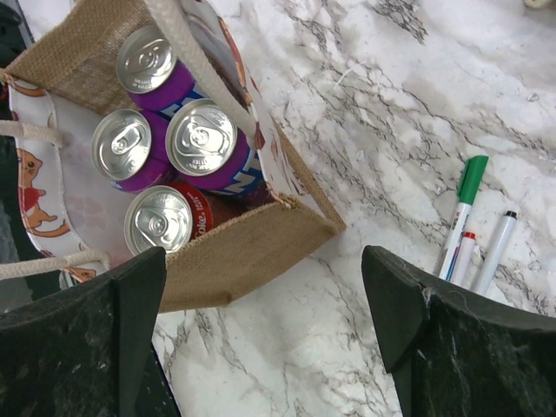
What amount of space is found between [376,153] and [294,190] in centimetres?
12.8

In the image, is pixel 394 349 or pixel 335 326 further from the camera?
pixel 335 326

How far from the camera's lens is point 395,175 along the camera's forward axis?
0.987 ft

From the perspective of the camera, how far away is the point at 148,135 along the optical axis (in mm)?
241

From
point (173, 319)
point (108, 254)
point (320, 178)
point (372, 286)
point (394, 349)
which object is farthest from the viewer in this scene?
point (173, 319)

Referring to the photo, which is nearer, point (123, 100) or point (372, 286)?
point (372, 286)

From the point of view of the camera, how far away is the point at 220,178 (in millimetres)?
230

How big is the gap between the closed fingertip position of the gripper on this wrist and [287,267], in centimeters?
15.8

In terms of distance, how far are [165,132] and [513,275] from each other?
0.289 meters

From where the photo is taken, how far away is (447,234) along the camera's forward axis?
0.283m

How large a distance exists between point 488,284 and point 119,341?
0.871 feet

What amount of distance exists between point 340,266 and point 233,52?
7.72 inches

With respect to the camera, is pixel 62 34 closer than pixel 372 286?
No

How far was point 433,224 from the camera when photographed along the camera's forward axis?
0.287m

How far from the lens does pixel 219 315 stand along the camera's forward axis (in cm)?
33.2

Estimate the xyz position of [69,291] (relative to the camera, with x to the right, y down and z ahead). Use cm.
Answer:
(-5.8, 2.3, 9.4)

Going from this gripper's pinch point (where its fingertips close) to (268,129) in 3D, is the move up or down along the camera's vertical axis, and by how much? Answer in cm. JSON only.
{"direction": "up", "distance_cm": 6.6}

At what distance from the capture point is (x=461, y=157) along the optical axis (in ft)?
0.942

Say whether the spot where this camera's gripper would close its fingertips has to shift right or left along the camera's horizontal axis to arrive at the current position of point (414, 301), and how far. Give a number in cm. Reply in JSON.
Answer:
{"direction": "right", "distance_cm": 4.4}

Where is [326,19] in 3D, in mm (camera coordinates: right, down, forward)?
(47, -191, 339)

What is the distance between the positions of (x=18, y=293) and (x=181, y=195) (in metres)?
0.327

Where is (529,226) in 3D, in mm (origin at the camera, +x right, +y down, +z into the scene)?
(197, 13, 266)

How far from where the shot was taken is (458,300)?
0.279ft

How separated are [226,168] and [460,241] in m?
0.193

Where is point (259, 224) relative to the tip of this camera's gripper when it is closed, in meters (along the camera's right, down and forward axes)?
(-0.004, -0.011, 0.034)

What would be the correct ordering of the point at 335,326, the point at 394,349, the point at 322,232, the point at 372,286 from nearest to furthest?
the point at 394,349 < the point at 372,286 < the point at 322,232 < the point at 335,326

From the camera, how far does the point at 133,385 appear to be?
0.112 meters
